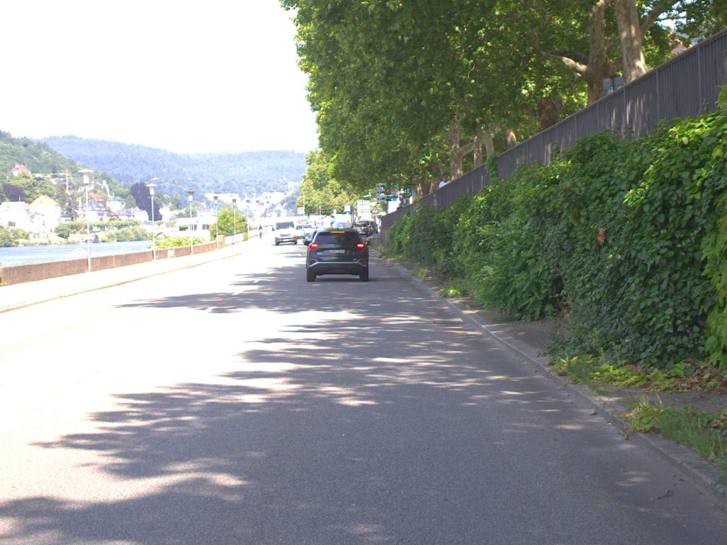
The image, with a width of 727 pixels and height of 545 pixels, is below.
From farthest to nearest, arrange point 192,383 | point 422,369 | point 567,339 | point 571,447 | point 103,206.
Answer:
point 103,206 > point 567,339 > point 422,369 > point 192,383 > point 571,447

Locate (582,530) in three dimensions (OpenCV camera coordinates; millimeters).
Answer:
(1010, 1181, 7354)

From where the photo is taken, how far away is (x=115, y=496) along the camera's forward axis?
330 inches

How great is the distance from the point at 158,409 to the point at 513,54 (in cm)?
3199

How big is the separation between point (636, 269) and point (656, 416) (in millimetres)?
4954

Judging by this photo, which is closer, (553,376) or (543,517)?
(543,517)

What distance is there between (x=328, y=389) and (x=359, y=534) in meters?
5.73

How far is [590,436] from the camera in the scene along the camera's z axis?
10476mm

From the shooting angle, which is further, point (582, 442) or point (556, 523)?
point (582, 442)

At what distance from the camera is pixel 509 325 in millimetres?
20359

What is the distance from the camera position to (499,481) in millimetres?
8770

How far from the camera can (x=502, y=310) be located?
74.8 feet

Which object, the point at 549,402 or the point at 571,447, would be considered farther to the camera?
the point at 549,402

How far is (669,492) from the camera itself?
27.6 feet

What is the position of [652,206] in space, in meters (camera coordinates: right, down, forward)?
(2.51, -0.57, 13.87)

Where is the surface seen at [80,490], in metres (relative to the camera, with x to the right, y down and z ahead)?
(-1.50, 1.15, 8.43)

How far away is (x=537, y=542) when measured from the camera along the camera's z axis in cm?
712

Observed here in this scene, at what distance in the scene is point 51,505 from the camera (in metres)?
8.05

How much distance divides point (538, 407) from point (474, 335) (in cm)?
768

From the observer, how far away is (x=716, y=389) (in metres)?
11.9

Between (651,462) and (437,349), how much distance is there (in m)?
7.71

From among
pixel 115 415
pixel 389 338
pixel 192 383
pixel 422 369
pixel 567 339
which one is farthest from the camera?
pixel 389 338

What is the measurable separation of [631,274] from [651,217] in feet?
5.12
